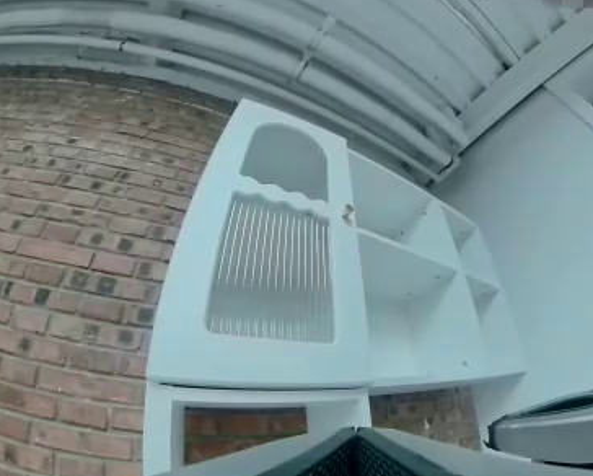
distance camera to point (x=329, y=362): 12.0 inches
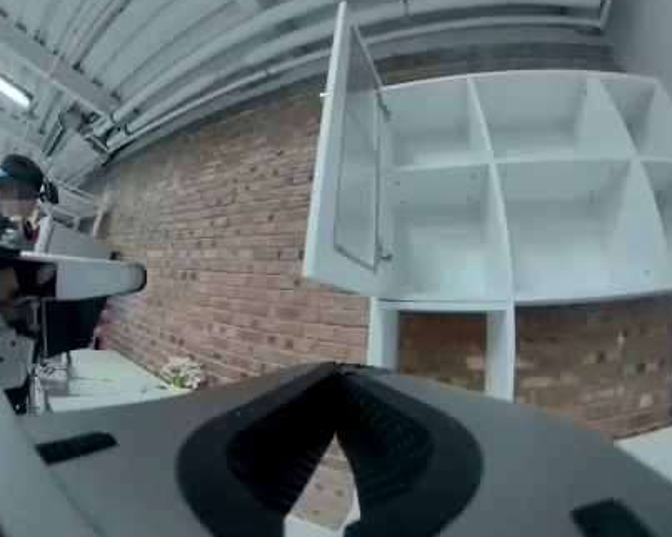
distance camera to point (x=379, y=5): 31.0 inches
